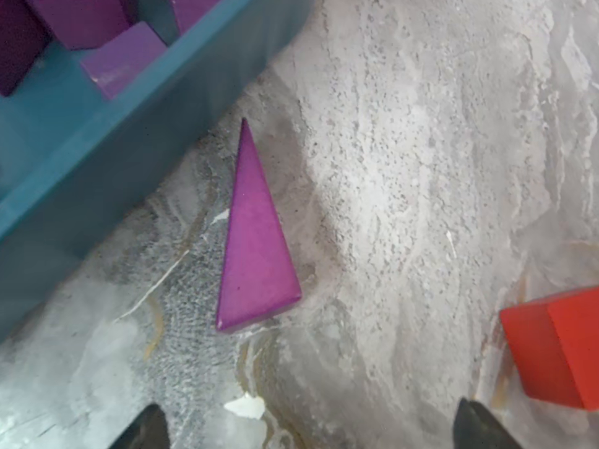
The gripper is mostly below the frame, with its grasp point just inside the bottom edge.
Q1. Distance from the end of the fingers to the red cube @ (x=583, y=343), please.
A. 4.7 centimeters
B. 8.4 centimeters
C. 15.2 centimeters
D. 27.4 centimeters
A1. B

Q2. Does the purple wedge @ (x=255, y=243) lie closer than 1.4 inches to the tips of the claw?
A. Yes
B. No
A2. B

